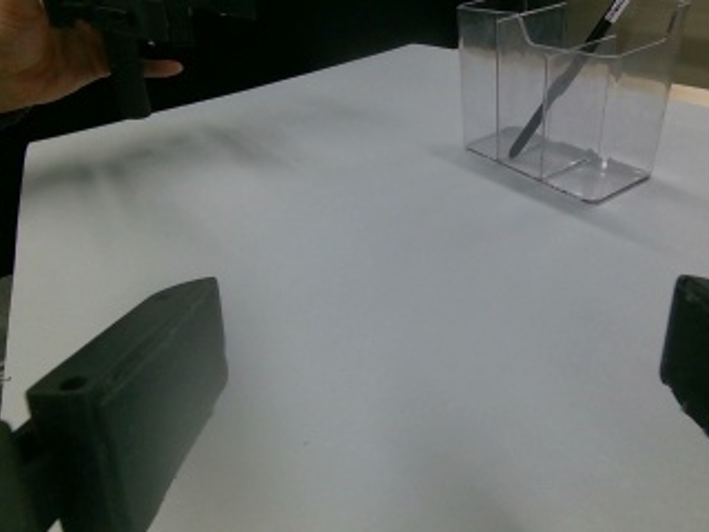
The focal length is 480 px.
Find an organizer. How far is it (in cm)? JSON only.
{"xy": [559, 87], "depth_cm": 26.9}
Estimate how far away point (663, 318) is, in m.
0.207
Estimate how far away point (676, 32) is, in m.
0.250
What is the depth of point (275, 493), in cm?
16.4
